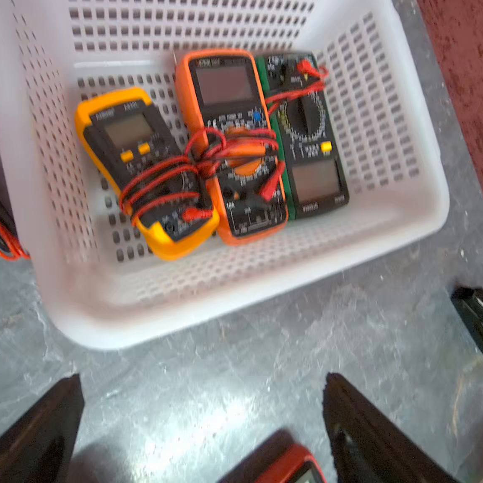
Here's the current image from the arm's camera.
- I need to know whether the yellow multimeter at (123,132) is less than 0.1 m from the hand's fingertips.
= no
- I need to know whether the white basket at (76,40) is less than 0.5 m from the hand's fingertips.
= yes
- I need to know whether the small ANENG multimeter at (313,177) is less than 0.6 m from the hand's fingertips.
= yes
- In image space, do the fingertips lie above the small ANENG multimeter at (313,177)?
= no
